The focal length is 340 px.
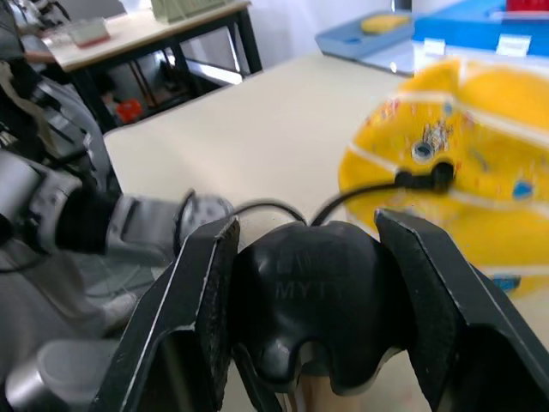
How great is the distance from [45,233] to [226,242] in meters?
0.259

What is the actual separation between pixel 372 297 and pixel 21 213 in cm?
29.9

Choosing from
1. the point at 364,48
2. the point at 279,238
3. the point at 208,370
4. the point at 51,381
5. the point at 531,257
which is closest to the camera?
the point at 208,370

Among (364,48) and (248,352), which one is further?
(364,48)

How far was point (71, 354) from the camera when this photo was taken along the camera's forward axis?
39.1 cm

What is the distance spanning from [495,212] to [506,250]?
0.080 feet

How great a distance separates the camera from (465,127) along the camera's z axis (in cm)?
22.3

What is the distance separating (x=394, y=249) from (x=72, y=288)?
1.031 meters

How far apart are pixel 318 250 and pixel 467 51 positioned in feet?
1.782

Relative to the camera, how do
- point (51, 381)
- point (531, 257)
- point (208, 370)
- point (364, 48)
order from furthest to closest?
point (364, 48), point (51, 381), point (531, 257), point (208, 370)

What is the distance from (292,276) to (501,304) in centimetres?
3.9

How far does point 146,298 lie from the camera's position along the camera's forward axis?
63 millimetres

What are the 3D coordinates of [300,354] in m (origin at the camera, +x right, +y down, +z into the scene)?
(0.005, 0.031, 0.067)

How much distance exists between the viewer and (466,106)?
219 millimetres

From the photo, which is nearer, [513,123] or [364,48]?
[513,123]

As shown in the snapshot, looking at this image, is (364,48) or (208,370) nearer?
(208,370)

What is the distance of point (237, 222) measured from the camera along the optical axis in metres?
0.093

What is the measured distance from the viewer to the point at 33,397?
338 millimetres

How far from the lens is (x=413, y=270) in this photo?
0.072 m

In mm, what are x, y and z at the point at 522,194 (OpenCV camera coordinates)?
(143, -4, 191)

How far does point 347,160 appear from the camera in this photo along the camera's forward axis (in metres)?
0.283

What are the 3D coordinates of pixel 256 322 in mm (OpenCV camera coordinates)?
(-4, 26, 72)

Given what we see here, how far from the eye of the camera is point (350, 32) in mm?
828
